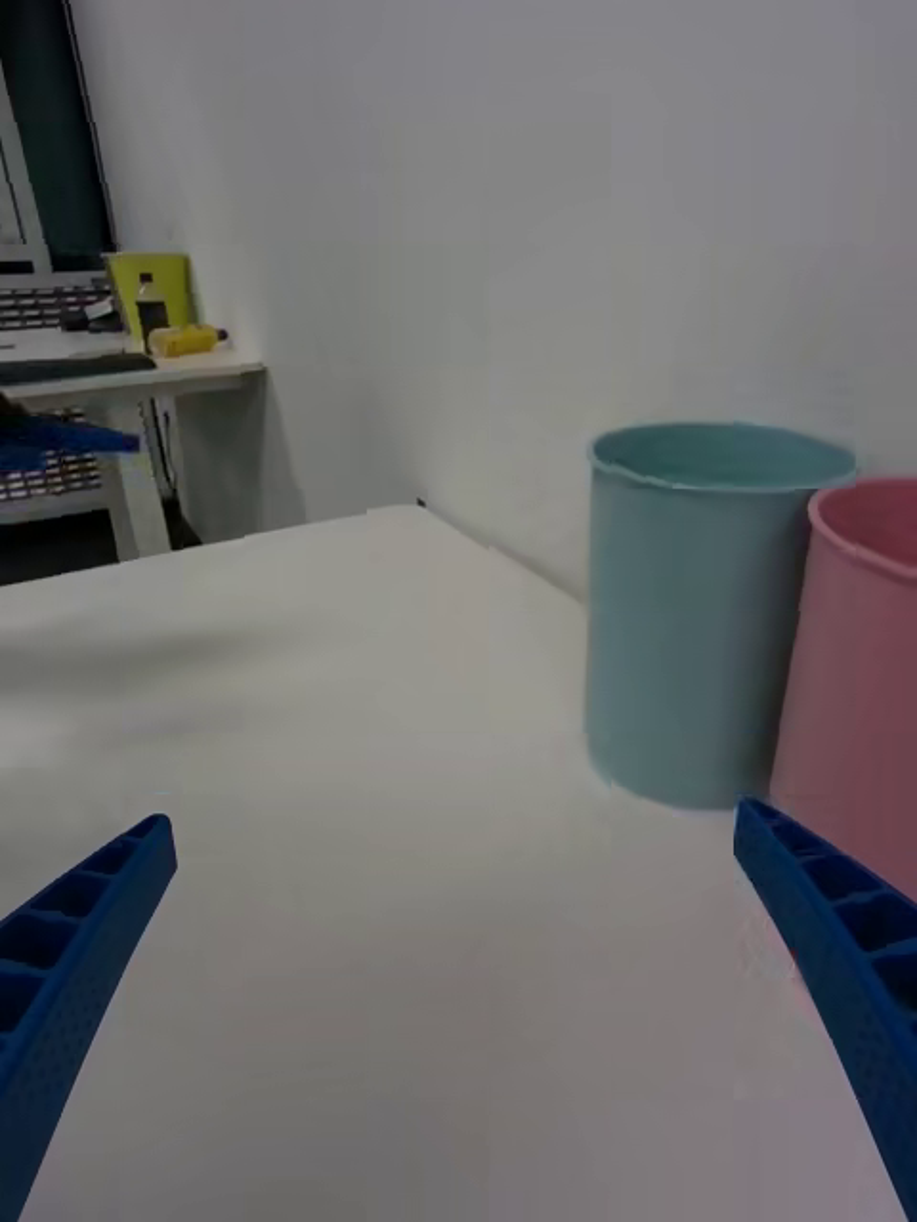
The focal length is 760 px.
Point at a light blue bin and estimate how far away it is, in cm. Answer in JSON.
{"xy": [696, 566], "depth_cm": 42.0}
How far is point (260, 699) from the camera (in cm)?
63.6
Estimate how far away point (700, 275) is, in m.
0.571
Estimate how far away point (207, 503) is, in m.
2.751
